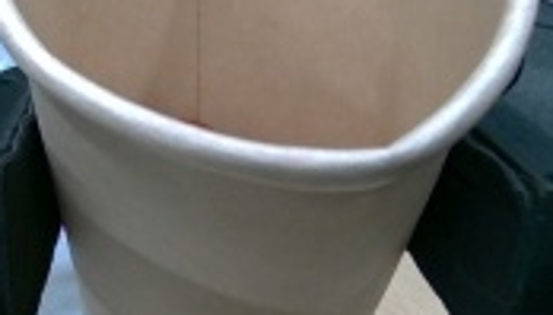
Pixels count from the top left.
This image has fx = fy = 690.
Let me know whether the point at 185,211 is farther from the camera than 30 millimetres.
yes
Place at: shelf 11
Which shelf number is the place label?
Shelf 11.
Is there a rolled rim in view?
Yes, there is.
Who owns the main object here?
Can't tell from the photo.
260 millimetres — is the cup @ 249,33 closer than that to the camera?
yes
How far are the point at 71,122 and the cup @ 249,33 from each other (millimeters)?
distance from the point at 71,122 to the cup @ 249,33 is roughly 63 millimetres
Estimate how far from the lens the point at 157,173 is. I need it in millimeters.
The point at 157,173 has a depth from the camera of 62 millimetres.
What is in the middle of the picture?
It is a white paper cup.
